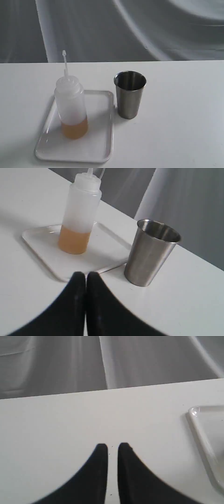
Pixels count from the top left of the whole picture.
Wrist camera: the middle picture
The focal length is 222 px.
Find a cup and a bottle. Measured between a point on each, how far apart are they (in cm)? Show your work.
Cup: pixel (150, 252), depth ≈ 43.6 cm
Bottle: pixel (79, 211), depth ≈ 46.4 cm
Difference in the image plane ≈ 16.2 cm
Depth difference = 46.4 − 43.6 = 2.8 cm
Distance = √(difference in the image plane² + depth difference²) = √(16.2² + 2.8²) = 16.4 cm
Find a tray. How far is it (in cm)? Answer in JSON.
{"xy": [108, 251], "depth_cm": 57.8}
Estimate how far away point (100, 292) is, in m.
0.095
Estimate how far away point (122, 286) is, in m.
0.467
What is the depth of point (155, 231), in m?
0.483
